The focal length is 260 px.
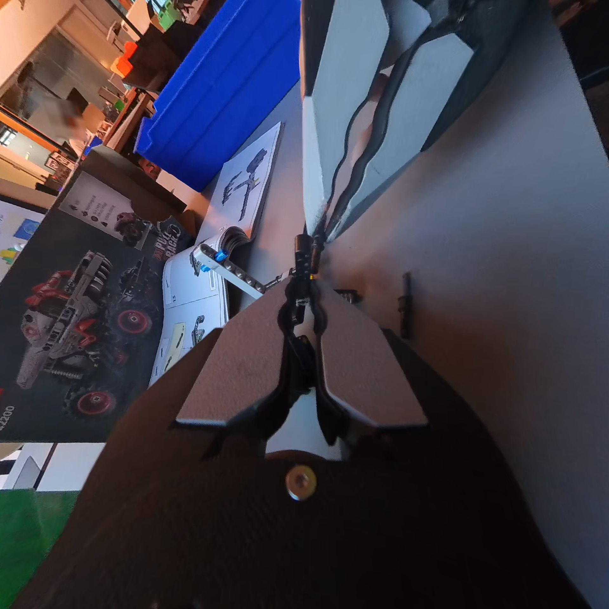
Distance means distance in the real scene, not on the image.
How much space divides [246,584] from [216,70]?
471mm

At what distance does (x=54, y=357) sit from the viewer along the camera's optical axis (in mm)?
227

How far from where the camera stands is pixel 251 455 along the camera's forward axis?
5.8 cm

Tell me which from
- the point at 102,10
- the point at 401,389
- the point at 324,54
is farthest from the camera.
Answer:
the point at 102,10

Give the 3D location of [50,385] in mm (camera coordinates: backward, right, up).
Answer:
(-222, -221, -70)

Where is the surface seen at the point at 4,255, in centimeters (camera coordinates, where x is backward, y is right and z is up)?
(-32.4, -38.0, 6.2)

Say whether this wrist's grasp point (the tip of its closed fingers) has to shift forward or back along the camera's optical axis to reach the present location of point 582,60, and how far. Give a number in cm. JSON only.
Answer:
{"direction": "forward", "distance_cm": 7.0}

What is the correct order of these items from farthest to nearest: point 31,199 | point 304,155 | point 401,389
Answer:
point 31,199 → point 304,155 → point 401,389

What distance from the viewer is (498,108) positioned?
0.164 metres

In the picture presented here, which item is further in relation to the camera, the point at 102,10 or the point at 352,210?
the point at 102,10

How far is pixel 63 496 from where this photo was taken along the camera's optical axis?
0.767ft

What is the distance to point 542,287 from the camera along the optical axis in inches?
4.57

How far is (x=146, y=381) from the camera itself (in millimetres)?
285

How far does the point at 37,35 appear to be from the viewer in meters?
4.457

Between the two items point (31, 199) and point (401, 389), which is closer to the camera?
point (401, 389)

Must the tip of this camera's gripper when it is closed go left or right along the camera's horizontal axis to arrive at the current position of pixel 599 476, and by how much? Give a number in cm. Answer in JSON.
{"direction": "right", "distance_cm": 10.1}

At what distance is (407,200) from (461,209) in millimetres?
37

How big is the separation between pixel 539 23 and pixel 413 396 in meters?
0.269

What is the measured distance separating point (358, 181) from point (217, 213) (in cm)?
27.9

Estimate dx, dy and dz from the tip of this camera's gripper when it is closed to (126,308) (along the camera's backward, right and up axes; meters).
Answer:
(-0.129, -0.196, -0.019)

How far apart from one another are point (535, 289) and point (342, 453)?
12.4 centimetres

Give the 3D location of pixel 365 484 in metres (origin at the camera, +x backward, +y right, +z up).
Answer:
(-0.050, 0.012, -0.035)

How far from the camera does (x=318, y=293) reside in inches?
4.63

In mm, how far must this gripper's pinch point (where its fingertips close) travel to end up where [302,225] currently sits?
104

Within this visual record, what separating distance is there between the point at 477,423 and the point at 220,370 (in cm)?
7.1

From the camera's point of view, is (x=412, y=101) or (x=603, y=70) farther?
(x=603, y=70)

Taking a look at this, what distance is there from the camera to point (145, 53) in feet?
9.396
